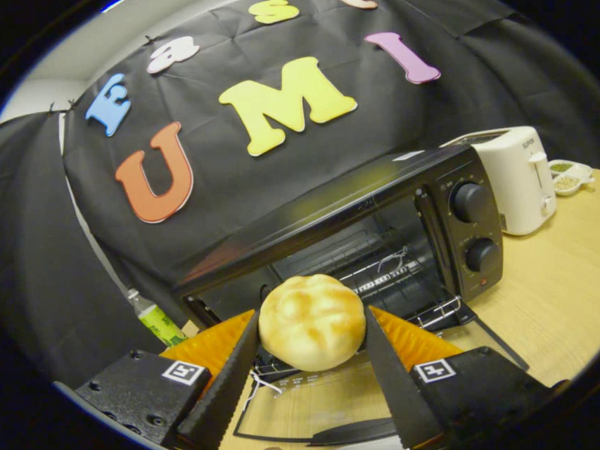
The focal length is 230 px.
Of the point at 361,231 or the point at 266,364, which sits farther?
the point at 361,231

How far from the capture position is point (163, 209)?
2.052ft

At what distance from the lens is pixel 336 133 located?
565 millimetres

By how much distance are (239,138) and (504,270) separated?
68.2 cm

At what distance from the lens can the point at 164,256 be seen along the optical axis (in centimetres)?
64.4

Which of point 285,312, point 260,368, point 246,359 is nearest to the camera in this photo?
point 246,359

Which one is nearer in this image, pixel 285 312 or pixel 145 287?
pixel 285 312

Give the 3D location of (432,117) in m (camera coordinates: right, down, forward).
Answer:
(0.383, -0.370, 0.526)

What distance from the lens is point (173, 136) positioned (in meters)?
0.610

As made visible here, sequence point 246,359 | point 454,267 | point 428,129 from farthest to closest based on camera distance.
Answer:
1. point 428,129
2. point 454,267
3. point 246,359

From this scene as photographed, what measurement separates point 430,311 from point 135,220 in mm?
827

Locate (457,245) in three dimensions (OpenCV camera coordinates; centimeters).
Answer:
(12.9, 1.9, 15.7)

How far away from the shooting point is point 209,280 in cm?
18.7

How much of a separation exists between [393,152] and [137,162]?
812 mm

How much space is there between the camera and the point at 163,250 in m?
0.641

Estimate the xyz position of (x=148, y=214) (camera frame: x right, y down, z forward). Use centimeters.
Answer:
(-49.3, -4.0, 63.0)

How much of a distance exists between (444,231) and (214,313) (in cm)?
23.8

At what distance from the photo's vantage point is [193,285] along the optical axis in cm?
19.2

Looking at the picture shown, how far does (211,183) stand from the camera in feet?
2.002

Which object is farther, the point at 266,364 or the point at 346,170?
the point at 346,170

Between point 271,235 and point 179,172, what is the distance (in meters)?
0.574

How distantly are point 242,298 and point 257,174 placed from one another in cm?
41.4

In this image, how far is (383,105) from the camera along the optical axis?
1.760 ft
